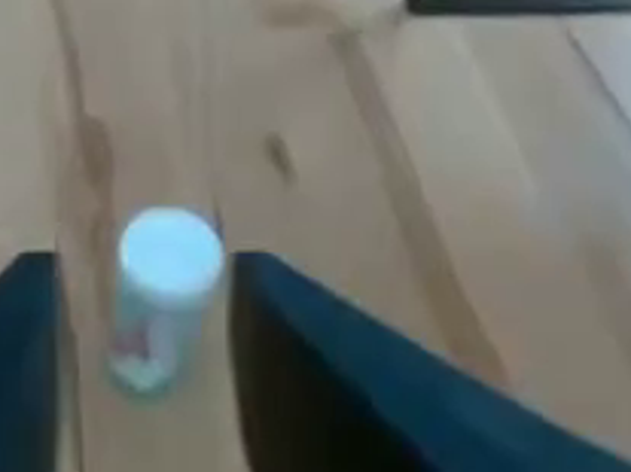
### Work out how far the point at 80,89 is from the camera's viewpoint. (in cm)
35.9 cm

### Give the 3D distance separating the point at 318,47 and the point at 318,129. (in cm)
4.5 cm

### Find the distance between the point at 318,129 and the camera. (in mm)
376 mm

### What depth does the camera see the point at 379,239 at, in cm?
35.2 cm

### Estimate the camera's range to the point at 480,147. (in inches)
15.4 in

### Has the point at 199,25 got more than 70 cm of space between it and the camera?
no

